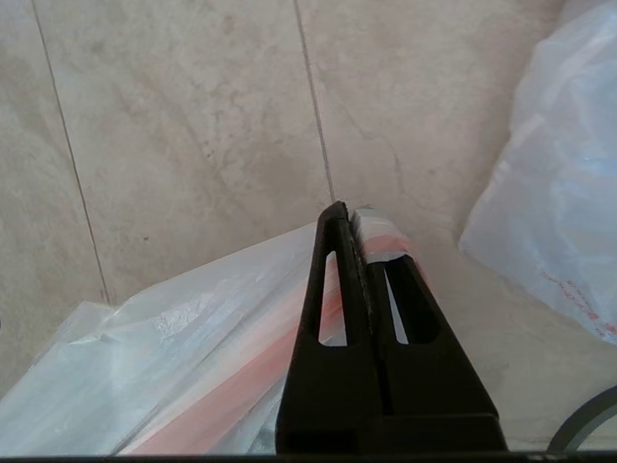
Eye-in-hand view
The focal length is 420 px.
(1) How far into the scene is the spot at (44, 278), counting from the camera?
Solution: 55.6 cm
(2) How far into the scene is the spot at (558, 155), counting from the camera?
Solution: 27.8 cm
(3) How far into the scene is the spot at (399, 25), counting from the camera?
Solution: 38.7 cm
